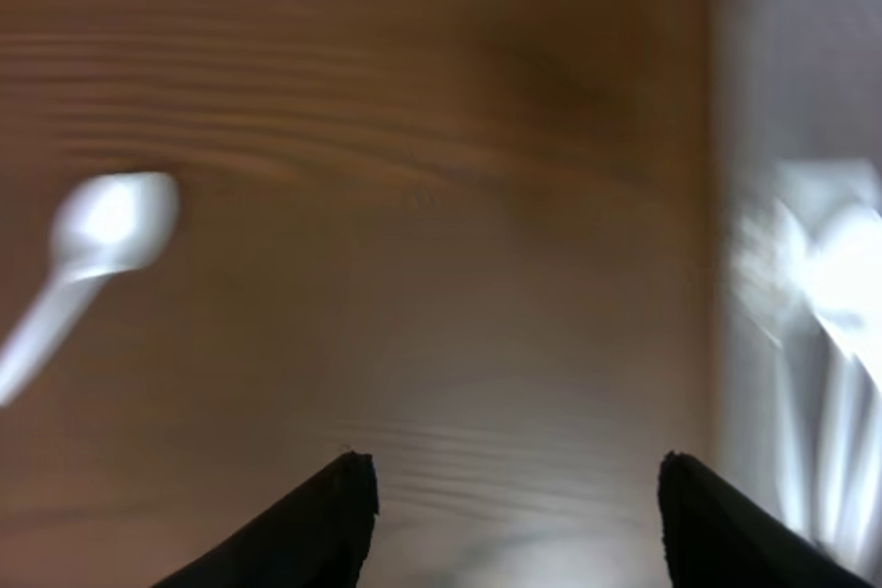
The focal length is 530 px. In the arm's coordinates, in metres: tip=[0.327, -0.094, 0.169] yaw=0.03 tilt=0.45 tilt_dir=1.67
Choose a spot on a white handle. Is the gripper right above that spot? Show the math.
White handle: pixel (66, 296)
Spot straight below the gripper: (521, 358)
Error right in the image ≈ -0.251 m
Error up in the image ≈ 0.031 m
Image right, in the arm's axes = (cos(yaw), sin(yaw)) = (cos(0.03), sin(0.03)) = (1.000, 0.030)
Image up, in the arm's axes = (-sin(yaw), cos(yaw)) = (-0.030, 1.000)
Move = error right × image right + error up × image up = -0.251 × (1.000, 0.030) + 0.031 × (-0.030, 1.000) = (-0.252, 0.023) m
New position = tip + move = (0.327, -0.094) + (-0.252, 0.023) = (0.075, -0.071) m
Distance to move = √((-0.252)² + 0.023²) = 0.253 m
Lined up (within 0.02 m)? 0.253 ≥ 0.02, so no
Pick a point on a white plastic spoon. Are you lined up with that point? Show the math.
White plastic spoon: pixel (111, 227)
Spot straight below the gripper: (521, 358)
Error right in the image ≈ -0.216 m
Error up in the image ≈ 0.068 m
Image right, in the arm's axes = (cos(yaw), sin(yaw)) = (cos(0.03), sin(0.03)) = (1.000, 0.030)
Image up, in the arm's axes = (-sin(yaw), cos(yaw)) = (-0.030, 1.000)
Move = error right × image right + error up × image up = -0.216 × (1.000, 0.030) + 0.068 × (-0.030, 1.000) = (-0.218, 0.062) m
New position = tip + move = (0.327, -0.094) + (-0.218, 0.062) = (0.109, -0.032) m
Distance to move = √((-0.218)² + 0.062²) = 0.227 m
Lined up (within 0.02 m)? 0.227 ≥ 0.02, so no
